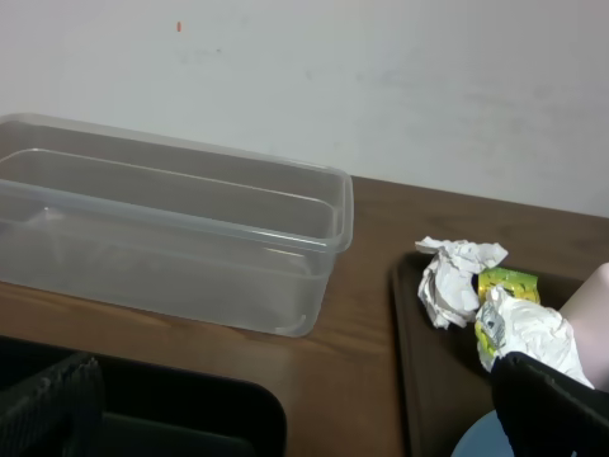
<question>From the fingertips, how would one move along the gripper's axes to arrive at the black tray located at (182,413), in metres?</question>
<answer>left by 0.067m, down by 0.132m and forward by 0.099m</answer>
